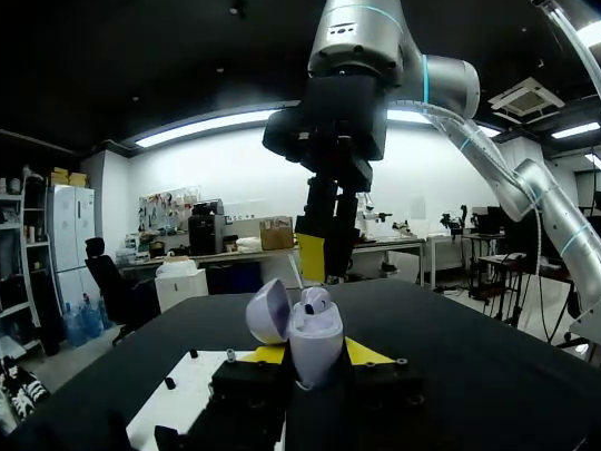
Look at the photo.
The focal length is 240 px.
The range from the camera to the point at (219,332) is 0.386 m.
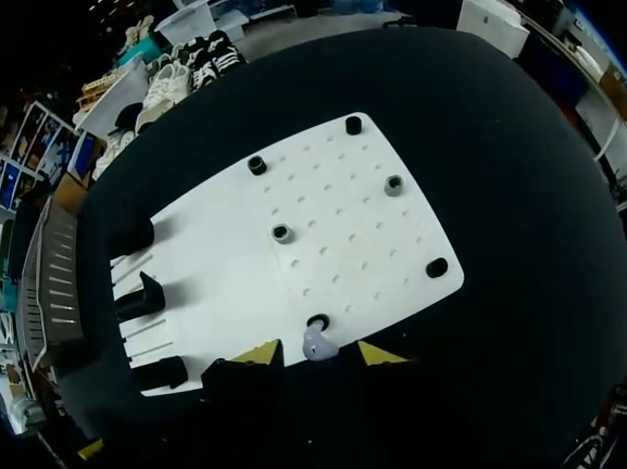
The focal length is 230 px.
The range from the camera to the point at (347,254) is 0.143 m.
